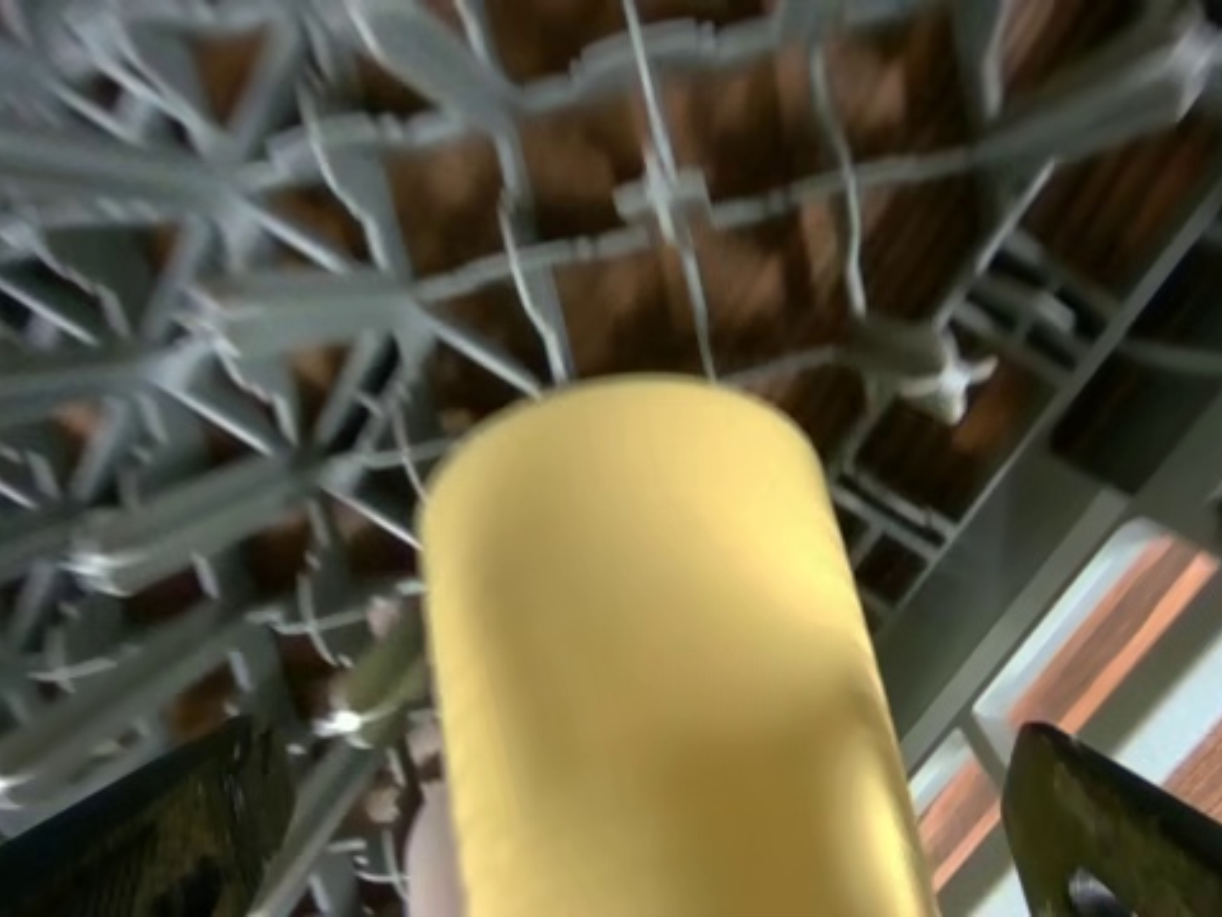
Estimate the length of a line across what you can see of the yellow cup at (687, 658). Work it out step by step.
Physical span ≈ 6.2 cm
Opposite edges: (437, 693), (865, 634)
Span in the image = √((865 - 437)² + (693 - 634)²) = 432 px
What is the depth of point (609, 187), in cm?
20.8
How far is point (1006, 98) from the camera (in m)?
0.19
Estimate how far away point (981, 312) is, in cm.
19.8
